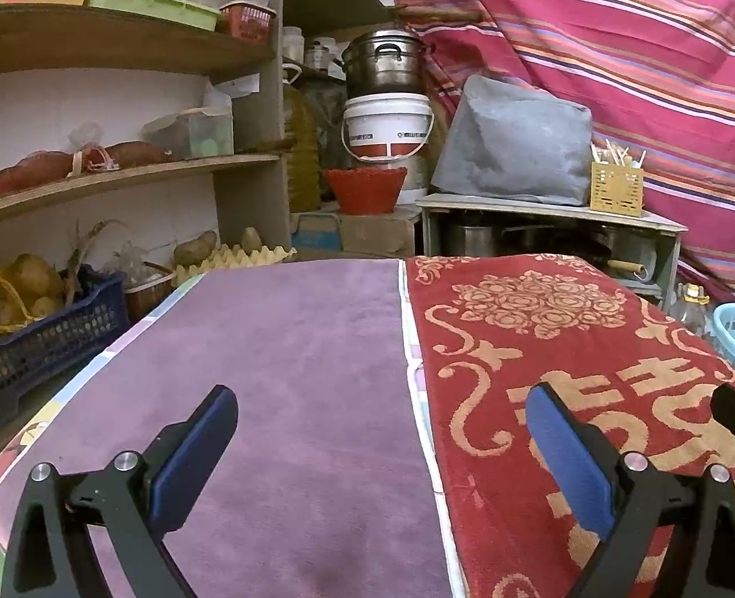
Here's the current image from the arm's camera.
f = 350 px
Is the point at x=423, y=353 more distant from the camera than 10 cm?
Yes
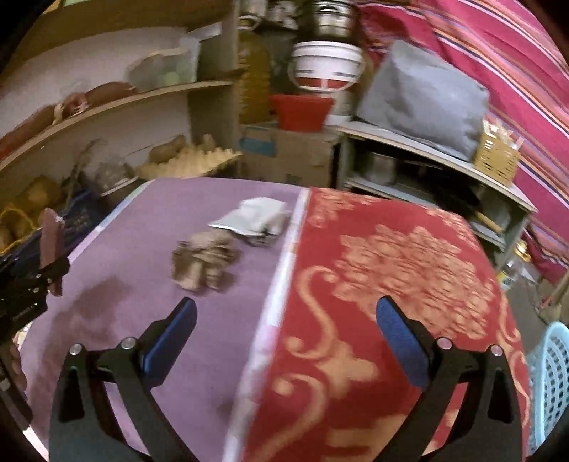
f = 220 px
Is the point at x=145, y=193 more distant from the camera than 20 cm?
Yes
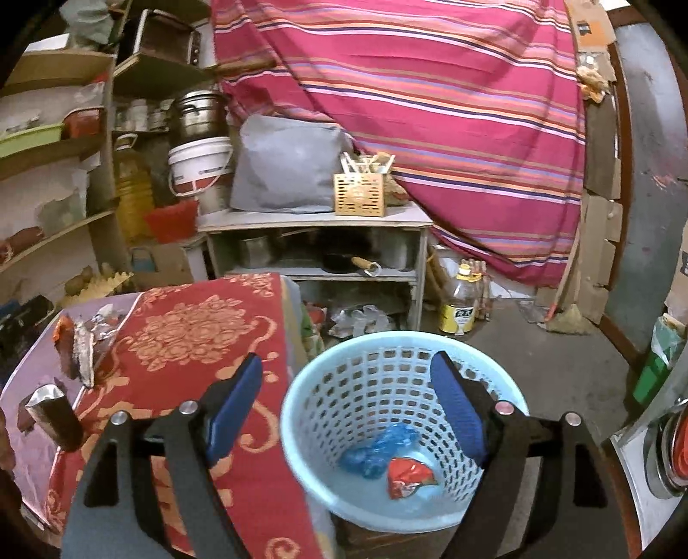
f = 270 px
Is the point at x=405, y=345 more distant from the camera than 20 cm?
Yes
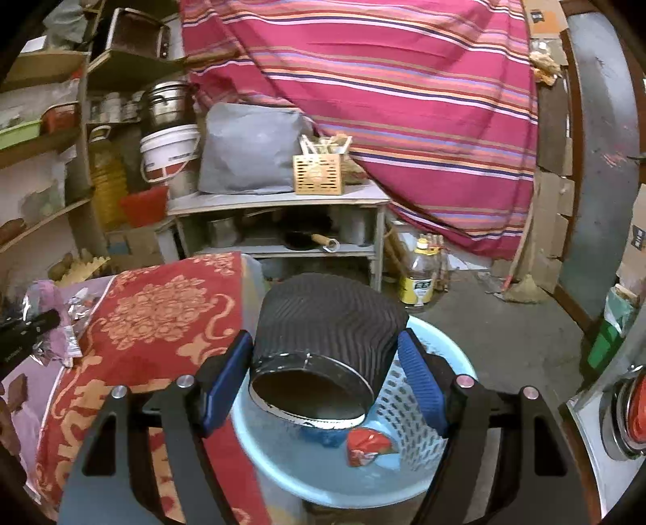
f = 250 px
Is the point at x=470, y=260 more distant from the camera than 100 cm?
Yes
